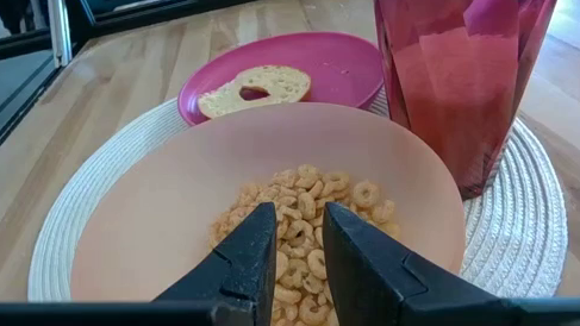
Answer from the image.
Q: depth of the spot at (412, 213)
A: 20 cm.
Q: The spot at (229, 108) is how far from the camera?
A: 34 cm.
Q: Checking: how far is the spot at (138, 133) from my camera right now?
A: 38 cm.
Q: How far back from the lens is the spot at (244, 233)?
A: 8 cm.
Q: Length of the straight line joining the spot at (257, 127) and the spot at (138, 133)?
A: 19 cm.
Q: Which one is closer to the lens, the spot at (257, 127) or the spot at (511, 113), in this image?
A: The spot at (511, 113).
Q: Quick check: how far is the spot at (412, 213) from the spot at (269, 289)?
A: 14 cm.
Q: How far away does the spot at (269, 289) sit from the point where this was shot?
A: 8 cm.
